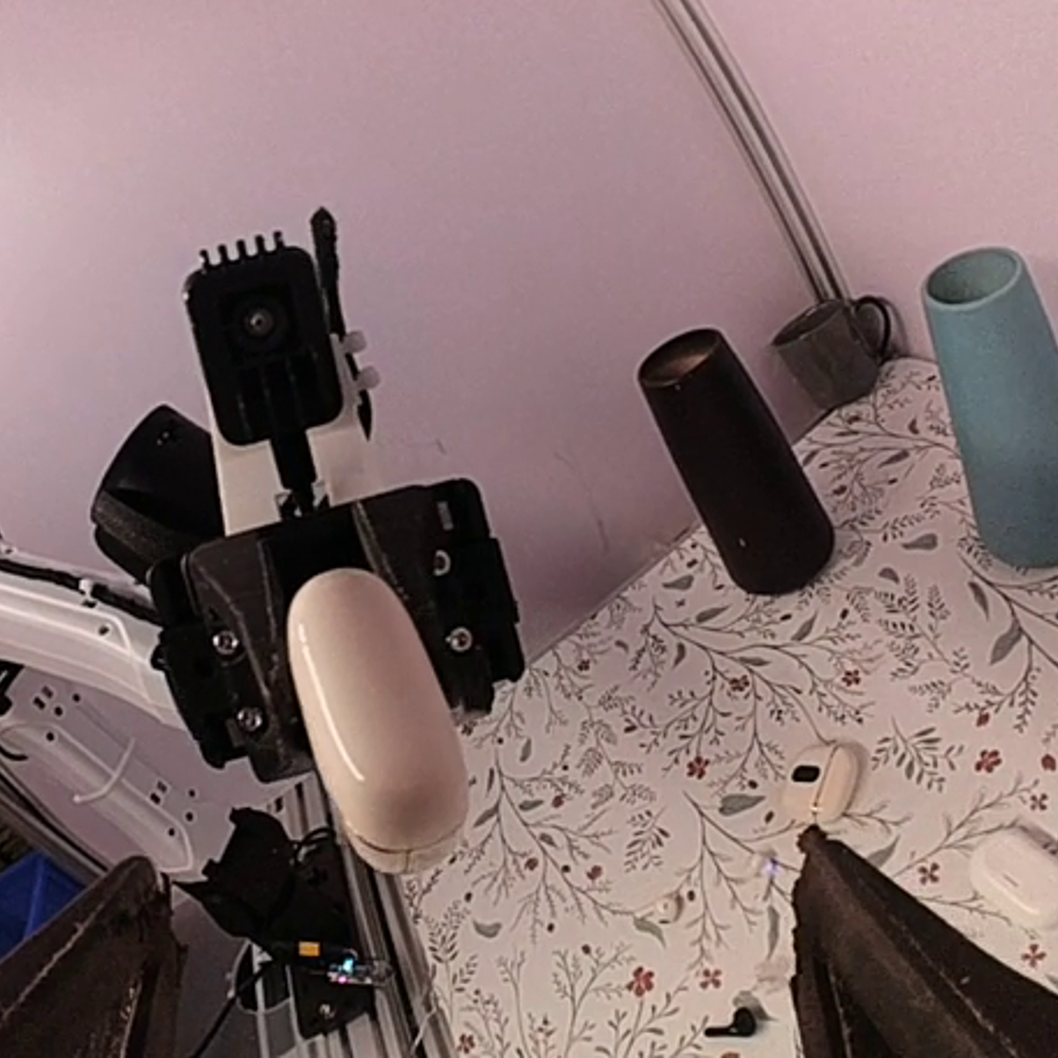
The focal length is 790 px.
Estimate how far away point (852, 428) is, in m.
0.712
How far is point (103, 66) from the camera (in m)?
0.546
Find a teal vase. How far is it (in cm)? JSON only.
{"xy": [1012, 407], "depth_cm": 39.9}
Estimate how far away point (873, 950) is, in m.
0.070
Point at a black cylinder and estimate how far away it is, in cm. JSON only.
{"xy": [764, 518], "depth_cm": 57.3}
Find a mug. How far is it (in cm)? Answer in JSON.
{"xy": [831, 349], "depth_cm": 73.1}
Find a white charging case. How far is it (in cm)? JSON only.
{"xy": [1012, 873], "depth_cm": 30.7}
